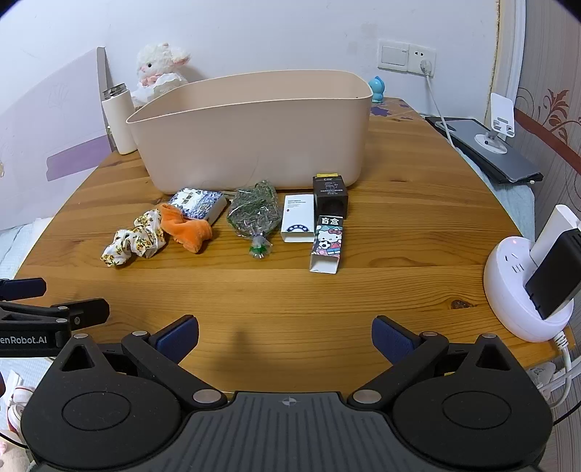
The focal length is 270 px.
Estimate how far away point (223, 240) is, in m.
0.278
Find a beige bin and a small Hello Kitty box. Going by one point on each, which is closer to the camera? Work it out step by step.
Beige bin: at (279, 126), depth ≈ 25.2 cm
Small Hello Kitty box: at (325, 253), depth ≈ 22.4 cm
Compare the depths: 22.4 < 25.2
Answer: small Hello Kitty box
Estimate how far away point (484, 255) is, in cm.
23.9
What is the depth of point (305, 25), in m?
0.517
